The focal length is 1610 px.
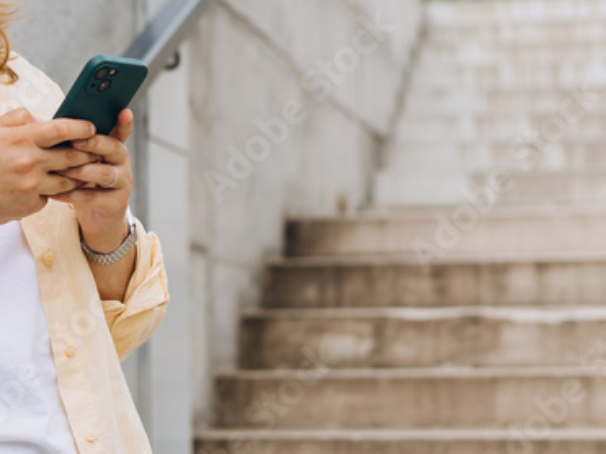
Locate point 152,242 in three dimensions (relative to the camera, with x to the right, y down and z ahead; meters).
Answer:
(-0.16, 0.02, 1.74)

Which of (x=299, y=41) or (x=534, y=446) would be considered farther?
(x=299, y=41)

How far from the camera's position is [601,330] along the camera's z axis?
14.9 ft

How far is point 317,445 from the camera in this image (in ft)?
13.5

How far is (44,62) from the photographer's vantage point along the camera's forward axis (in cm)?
313

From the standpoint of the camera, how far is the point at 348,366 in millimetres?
4702

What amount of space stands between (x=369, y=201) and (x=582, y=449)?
9.03 ft

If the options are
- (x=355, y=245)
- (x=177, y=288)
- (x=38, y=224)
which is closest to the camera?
(x=38, y=224)

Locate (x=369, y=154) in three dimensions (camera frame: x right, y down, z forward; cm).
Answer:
(27, -30, 675)

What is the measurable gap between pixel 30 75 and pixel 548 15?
6.88 meters

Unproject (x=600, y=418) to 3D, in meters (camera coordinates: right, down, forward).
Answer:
(0.75, 0.49, 4.26)

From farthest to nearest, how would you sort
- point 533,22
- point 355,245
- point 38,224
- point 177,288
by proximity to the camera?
1. point 533,22
2. point 355,245
3. point 177,288
4. point 38,224

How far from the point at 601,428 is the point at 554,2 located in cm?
480

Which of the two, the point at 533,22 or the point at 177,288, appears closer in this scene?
the point at 177,288

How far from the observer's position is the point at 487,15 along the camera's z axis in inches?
341

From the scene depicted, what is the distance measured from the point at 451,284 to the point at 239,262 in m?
0.69

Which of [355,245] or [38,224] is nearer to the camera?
[38,224]

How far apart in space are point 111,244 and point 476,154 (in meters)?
5.21

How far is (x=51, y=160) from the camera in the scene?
1433mm

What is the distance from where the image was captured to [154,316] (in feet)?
5.69

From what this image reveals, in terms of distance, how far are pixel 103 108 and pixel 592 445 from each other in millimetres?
2734

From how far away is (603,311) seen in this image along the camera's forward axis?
473 cm

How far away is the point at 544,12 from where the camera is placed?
8593 millimetres
